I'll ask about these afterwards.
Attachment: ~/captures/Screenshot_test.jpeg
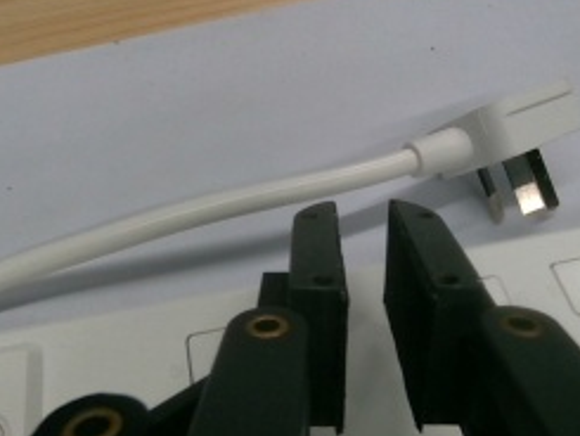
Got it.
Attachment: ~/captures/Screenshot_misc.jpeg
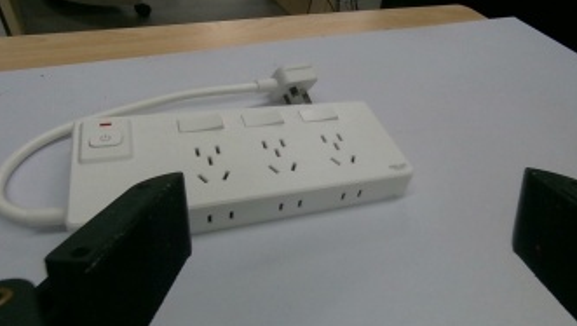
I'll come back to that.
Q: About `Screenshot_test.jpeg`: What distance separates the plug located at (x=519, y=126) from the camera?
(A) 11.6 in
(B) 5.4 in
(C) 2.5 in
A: (B) 5.4 in
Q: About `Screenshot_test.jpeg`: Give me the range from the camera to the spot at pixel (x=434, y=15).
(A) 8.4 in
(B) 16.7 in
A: (A) 8.4 in
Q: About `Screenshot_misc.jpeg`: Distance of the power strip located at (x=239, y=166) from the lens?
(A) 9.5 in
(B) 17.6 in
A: (A) 9.5 in
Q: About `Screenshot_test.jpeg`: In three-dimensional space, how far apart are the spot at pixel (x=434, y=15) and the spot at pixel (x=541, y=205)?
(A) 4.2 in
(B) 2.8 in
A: (A) 4.2 in
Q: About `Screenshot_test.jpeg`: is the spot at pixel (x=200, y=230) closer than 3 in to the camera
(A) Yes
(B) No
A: (B) No
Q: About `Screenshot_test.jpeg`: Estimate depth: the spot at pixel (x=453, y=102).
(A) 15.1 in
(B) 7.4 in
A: (B) 7.4 in
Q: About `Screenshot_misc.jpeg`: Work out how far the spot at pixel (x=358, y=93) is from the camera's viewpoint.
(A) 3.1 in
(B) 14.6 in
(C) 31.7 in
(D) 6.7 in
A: (B) 14.6 in
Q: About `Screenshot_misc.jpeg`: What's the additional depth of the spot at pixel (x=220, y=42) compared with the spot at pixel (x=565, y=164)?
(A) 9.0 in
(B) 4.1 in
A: (B) 4.1 in
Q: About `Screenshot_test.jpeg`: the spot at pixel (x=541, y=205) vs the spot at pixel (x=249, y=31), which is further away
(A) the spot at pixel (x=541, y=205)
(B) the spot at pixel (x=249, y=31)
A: (B) the spot at pixel (x=249, y=31)
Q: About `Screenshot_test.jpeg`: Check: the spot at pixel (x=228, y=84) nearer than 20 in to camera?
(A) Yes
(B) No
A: (A) Yes
